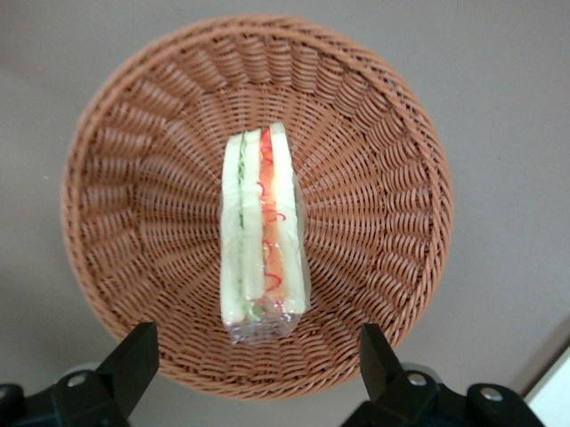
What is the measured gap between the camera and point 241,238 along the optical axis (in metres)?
0.205

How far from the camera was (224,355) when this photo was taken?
0.298 metres

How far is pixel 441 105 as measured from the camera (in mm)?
295

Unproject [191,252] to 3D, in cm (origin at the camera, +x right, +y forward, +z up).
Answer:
(-8.5, 30.4, -3.0)

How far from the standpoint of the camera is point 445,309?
0.326m

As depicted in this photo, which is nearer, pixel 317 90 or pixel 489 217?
pixel 317 90

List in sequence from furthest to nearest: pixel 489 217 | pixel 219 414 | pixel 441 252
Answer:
pixel 219 414
pixel 489 217
pixel 441 252

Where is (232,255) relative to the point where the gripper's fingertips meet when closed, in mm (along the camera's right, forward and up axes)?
(-20, 38, 30)

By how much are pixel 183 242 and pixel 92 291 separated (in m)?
0.079

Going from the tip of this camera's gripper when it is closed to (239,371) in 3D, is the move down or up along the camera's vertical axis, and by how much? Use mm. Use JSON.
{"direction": "down", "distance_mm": 77}

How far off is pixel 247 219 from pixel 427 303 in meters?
0.156

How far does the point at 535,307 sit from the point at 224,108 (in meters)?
0.339

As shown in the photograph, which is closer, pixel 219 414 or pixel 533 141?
pixel 533 141

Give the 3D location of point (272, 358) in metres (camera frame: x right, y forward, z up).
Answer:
(-0.013, 0.298, -0.122)

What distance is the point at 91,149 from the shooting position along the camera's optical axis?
25.6cm

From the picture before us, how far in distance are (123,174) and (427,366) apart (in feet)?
1.089

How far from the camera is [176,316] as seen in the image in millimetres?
305

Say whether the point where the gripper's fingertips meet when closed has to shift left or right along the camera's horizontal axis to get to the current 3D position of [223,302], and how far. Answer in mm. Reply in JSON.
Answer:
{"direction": "left", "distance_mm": 23}

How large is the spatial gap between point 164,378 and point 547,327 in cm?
37.4

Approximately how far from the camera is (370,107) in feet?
0.848

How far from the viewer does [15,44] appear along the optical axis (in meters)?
0.287

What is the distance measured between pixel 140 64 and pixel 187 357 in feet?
0.754

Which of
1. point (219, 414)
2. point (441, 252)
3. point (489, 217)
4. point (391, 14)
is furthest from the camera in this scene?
point (219, 414)

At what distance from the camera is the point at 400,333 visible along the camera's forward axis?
26.9 cm

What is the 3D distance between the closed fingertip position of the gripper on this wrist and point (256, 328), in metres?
0.030

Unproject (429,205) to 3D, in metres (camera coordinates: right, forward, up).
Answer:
(0.106, 0.258, 0.010)

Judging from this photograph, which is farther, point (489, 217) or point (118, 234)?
point (489, 217)
